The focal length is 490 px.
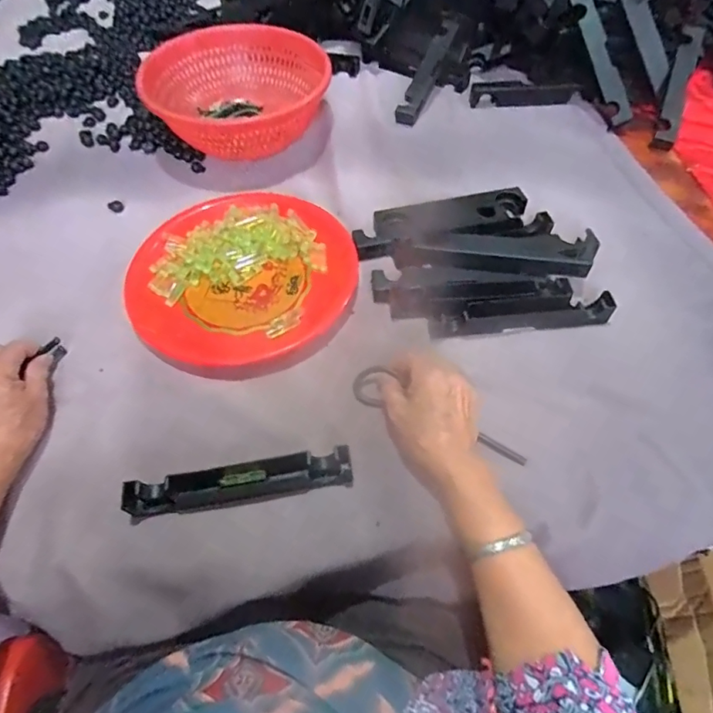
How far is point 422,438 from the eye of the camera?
0.42 meters

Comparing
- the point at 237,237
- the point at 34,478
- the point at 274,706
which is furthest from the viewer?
the point at 237,237

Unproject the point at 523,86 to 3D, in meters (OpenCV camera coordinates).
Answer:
(0.283, -0.457, 0.826)

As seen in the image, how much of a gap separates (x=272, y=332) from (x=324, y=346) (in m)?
0.06

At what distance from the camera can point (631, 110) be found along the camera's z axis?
0.72m

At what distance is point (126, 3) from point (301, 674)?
4.346ft

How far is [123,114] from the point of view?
0.82m

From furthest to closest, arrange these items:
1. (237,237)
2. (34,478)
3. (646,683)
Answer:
(646,683) > (237,237) > (34,478)

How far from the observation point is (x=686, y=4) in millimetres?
728

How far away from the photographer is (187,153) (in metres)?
0.72

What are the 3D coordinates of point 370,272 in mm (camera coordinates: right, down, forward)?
(16, -98, 574)

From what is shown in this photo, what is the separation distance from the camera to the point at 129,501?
0.42 metres

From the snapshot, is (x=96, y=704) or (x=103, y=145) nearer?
(x=96, y=704)

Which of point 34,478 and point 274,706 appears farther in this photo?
point 34,478

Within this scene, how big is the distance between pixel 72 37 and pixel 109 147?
48.6 cm

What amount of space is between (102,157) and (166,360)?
0.44m

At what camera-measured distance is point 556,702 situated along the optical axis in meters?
0.32

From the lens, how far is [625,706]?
31.4 centimetres

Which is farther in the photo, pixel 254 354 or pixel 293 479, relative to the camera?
pixel 254 354

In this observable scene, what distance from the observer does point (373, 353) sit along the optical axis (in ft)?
1.71

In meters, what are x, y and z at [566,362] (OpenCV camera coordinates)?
(0.219, 0.006, 0.506)

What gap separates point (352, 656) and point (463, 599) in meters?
0.12

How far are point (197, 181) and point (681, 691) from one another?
1.00 m
